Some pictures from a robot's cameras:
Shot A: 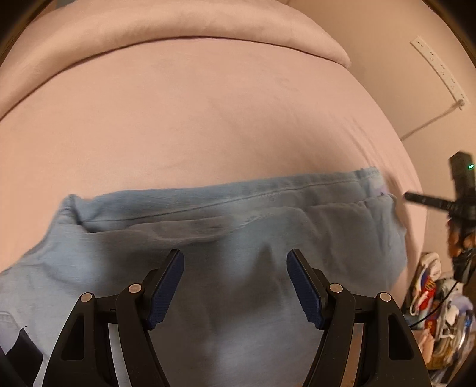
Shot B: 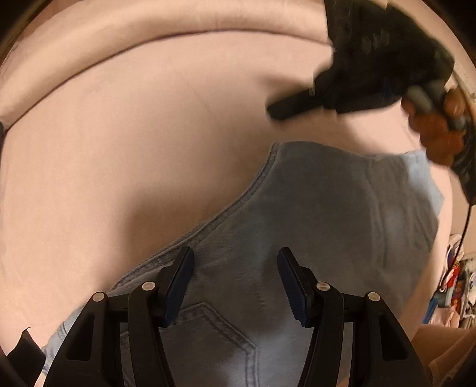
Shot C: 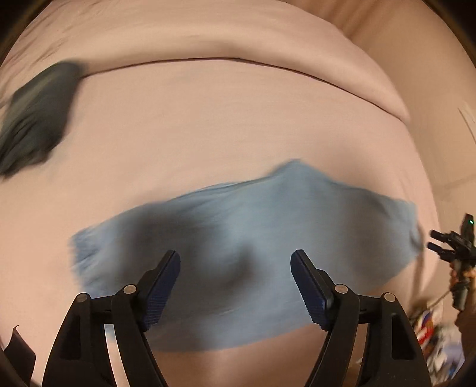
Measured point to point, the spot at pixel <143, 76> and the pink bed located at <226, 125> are 8 in apart.
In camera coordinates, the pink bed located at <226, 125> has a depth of 10 in.
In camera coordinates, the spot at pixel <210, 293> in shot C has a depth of 7 in.
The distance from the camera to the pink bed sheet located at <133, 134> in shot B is 5 in.
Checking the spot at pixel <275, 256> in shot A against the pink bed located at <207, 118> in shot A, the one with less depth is the spot at pixel <275, 256> in shot A.
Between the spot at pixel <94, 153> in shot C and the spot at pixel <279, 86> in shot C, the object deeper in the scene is the spot at pixel <279, 86> in shot C.
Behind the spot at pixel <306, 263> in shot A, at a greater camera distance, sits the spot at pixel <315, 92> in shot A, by 7 in.
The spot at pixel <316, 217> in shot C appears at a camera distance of 9 in.
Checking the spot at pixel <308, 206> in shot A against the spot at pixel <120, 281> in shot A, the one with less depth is the spot at pixel <120, 281> in shot A.
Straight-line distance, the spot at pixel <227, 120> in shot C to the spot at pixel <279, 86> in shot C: 6 in.
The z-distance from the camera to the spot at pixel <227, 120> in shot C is 10 in.
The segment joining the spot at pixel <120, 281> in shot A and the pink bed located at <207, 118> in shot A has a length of 7 in.
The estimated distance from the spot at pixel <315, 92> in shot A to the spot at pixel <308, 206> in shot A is 10 in.
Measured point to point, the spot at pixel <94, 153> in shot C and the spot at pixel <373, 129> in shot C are 25 in apart.
